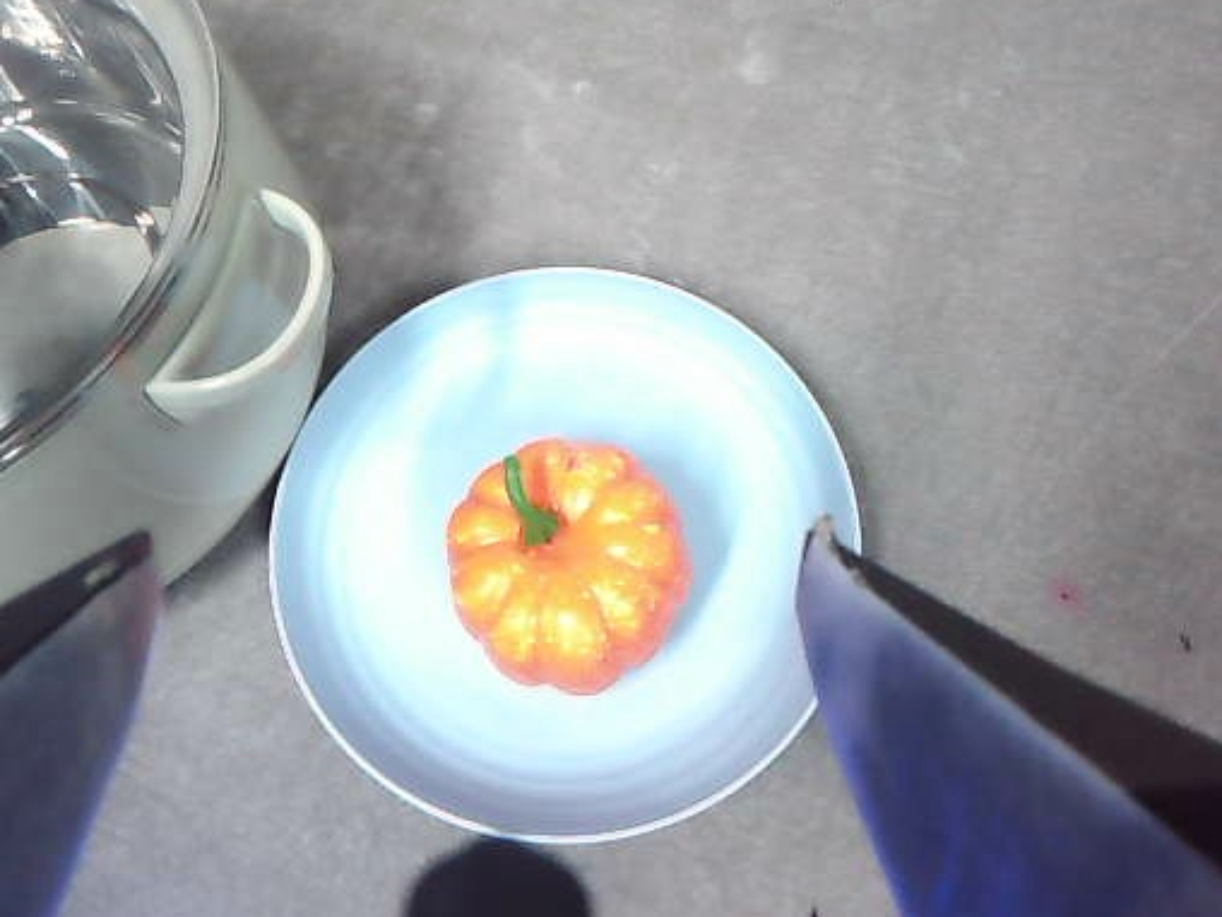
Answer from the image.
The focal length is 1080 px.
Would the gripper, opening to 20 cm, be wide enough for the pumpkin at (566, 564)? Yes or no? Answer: Yes
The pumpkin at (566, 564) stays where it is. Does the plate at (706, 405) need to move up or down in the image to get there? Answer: down
